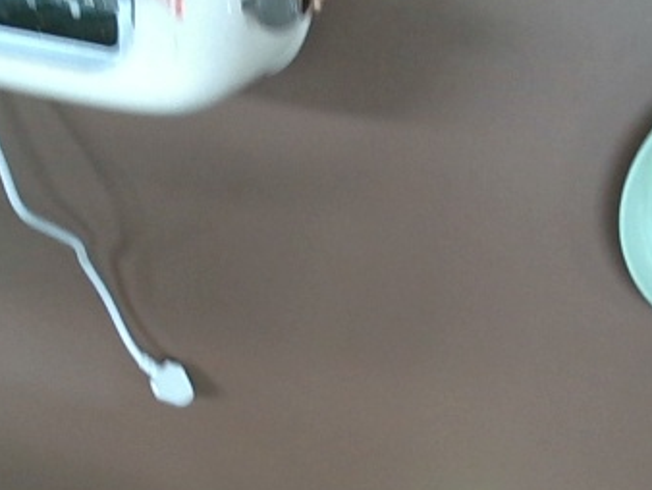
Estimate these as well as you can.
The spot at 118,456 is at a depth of 28.5 inches.
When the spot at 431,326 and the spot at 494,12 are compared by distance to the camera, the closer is the spot at 494,12.
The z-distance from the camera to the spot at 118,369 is 26.7 inches.
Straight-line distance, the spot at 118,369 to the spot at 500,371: 13.5 inches.
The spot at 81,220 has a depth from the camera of 24.5 inches.
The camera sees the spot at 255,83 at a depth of 21.3 inches.
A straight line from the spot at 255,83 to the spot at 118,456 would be 15.9 inches long.
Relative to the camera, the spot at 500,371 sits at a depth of 23.0 inches.
